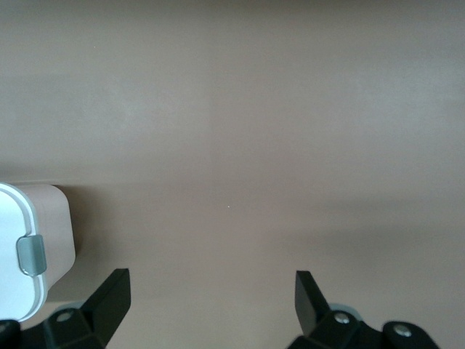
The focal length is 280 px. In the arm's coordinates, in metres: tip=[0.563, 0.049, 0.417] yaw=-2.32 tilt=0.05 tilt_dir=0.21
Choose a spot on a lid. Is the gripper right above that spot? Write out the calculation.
Lid: at (23, 265)
Where the gripper would land: (234, 186)
Offset right in the image ≈ -0.330 m
Offset up in the image ≈ -0.103 m
Image right, in the arm's axes = (cos(yaw), sin(yaw)) = (cos(-2.32), sin(-2.32)) = (-0.681, -0.732)
Image up, in the arm's axes = (-sin(yaw), cos(yaw)) = (0.732, -0.681)
Move = offset right × image right + offset up × image up = -0.330 × (-0.681, -0.732) + (-0.103) × (0.732, -0.681) = (0.149, 0.312) m
Goal = tip + move = (0.563, 0.049) + (0.149, 0.312) = (0.712, 0.361) m
Distance to move = √(0.149² + 0.312²) = 0.346 m
Lined up (within 0.02 m)? 0.346 ≥ 0.02, so no
